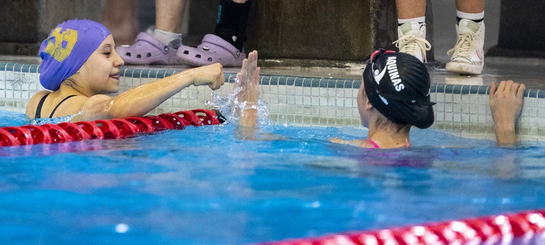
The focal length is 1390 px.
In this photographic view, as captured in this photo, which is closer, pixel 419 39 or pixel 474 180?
pixel 474 180

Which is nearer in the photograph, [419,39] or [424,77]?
[424,77]

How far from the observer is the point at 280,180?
5.32 metres

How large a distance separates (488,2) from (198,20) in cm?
324

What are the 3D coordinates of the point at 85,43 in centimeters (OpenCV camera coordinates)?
(-99, -42, 737)

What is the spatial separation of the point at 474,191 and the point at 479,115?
258 centimetres

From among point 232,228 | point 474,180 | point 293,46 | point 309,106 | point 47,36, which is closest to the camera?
point 232,228

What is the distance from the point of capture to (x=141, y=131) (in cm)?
732

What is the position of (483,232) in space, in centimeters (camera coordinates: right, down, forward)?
(62, 32, 407)

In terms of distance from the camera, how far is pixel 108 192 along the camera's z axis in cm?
487

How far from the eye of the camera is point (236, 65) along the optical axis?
10953mm

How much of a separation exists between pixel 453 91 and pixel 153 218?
3666mm

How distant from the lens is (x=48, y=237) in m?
3.92

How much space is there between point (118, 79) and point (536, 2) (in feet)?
25.5

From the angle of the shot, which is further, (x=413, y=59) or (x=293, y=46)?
(x=293, y=46)

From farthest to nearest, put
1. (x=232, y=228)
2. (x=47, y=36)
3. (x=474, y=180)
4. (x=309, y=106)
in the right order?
(x=47, y=36) → (x=309, y=106) → (x=474, y=180) → (x=232, y=228)

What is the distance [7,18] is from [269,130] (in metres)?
7.39

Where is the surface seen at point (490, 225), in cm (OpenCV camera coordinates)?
(65, 31, 414)

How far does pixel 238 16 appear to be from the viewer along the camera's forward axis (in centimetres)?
1093

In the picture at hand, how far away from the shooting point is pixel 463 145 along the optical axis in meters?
7.12

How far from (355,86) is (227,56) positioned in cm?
252

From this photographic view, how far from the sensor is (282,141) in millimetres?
6926

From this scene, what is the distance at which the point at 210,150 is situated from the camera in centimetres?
650
